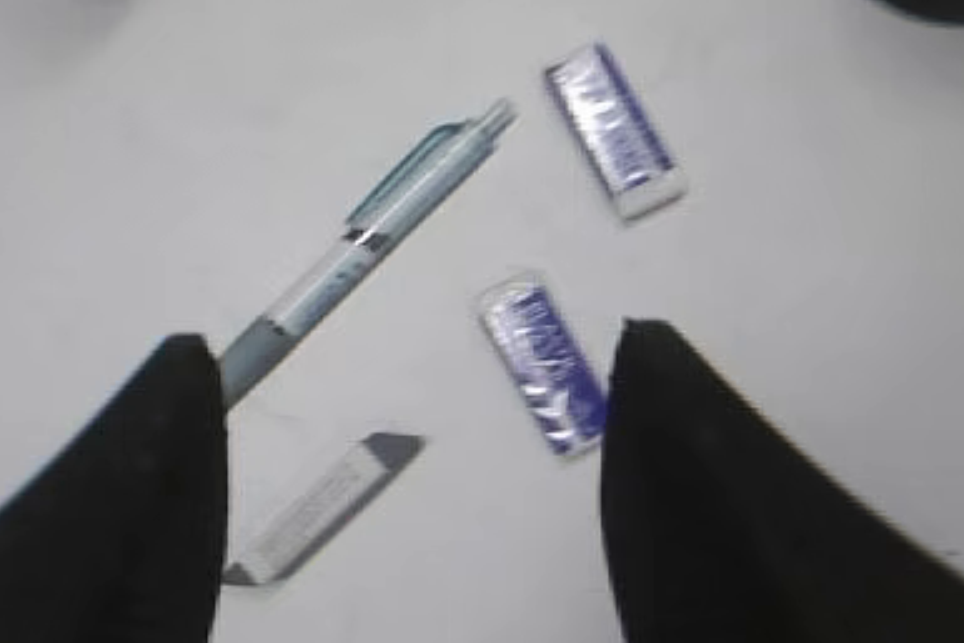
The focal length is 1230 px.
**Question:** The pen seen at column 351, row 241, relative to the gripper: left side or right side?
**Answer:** left

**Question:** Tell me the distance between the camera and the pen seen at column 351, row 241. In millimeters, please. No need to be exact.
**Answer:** Maybe 362 mm.

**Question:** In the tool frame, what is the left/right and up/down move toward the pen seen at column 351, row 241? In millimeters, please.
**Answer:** The gripper should go 17 mm to the left and 96 mm down.

